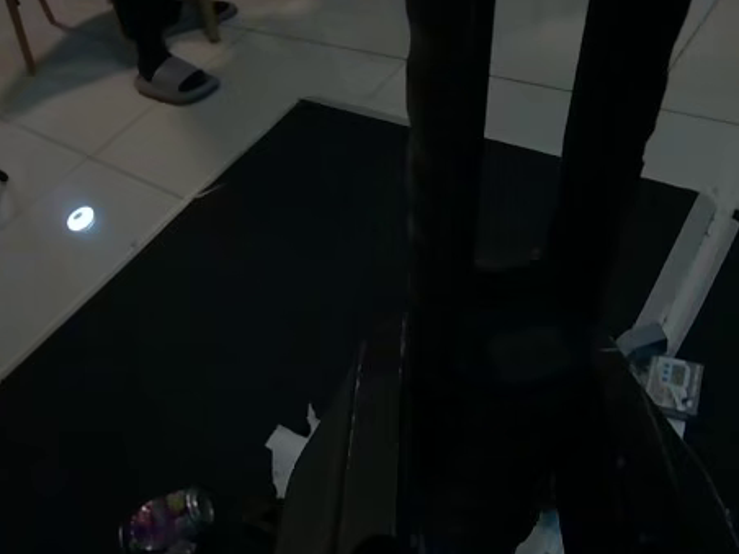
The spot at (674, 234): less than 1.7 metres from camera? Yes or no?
yes
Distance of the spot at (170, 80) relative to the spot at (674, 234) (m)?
The distance from the spot at (674, 234) to the spot at (170, 80) is 1.131 metres.
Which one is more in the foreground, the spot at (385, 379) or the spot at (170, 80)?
Depth-wise, of the spot at (385, 379) and the spot at (170, 80), the nearer is the spot at (385, 379).
